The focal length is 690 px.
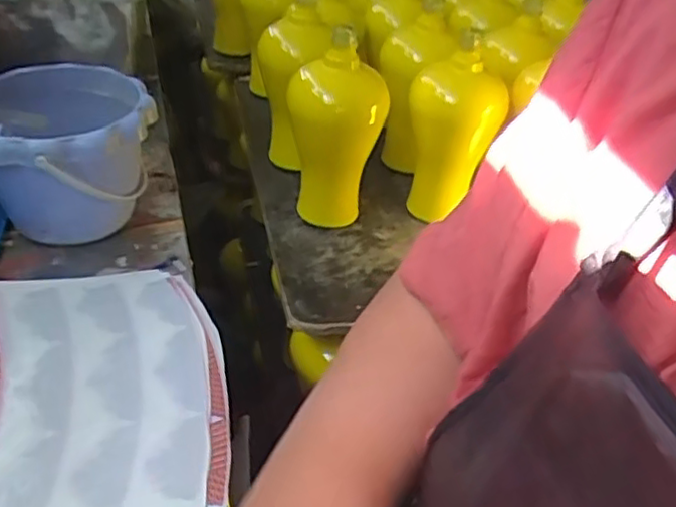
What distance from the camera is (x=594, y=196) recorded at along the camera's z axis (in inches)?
9.42

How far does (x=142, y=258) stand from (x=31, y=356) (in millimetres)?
136

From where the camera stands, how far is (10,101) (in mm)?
602

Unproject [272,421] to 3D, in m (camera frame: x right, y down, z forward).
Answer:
(-0.100, 0.258, 1.049)

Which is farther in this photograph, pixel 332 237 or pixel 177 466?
pixel 332 237

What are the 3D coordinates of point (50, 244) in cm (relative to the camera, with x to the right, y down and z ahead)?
(-25.2, -0.8, 59.6)

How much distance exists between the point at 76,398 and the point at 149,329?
0.255 feet

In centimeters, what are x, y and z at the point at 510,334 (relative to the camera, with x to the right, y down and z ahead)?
(7.3, 3.4, 29.3)

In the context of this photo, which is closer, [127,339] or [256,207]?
[127,339]

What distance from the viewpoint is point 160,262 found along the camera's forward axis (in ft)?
1.917

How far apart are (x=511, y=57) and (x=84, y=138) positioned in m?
0.549

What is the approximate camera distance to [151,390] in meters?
0.466

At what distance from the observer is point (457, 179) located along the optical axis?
75.4 centimetres

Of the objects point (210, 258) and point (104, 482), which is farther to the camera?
point (210, 258)

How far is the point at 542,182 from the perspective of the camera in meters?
0.259

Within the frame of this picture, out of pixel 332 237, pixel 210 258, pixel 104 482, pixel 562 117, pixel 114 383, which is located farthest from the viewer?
pixel 210 258

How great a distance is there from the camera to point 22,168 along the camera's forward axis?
514mm

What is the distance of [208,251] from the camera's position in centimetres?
122.5

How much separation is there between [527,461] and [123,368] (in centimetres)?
34.3

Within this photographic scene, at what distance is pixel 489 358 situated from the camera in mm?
309

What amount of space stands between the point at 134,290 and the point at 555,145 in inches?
15.43

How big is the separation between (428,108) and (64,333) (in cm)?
42.7

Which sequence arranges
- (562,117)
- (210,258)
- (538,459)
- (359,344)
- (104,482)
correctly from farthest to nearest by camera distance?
(210,258) > (104,482) > (359,344) > (562,117) > (538,459)
